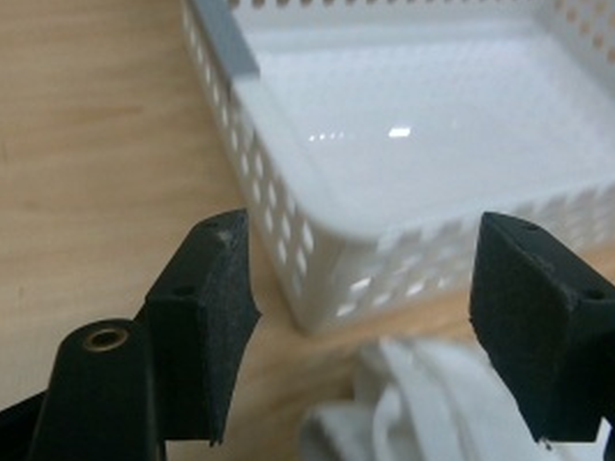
Input: Could you estimate how far the towel at <429, 443> is from the camera? In mm, please.
Output: 124
Input: Depth reading at pixel <231, 42>? In mm, please.
Output: 161
Input: Depth to pixel <325, 339>, please. In mm, please.
Output: 193
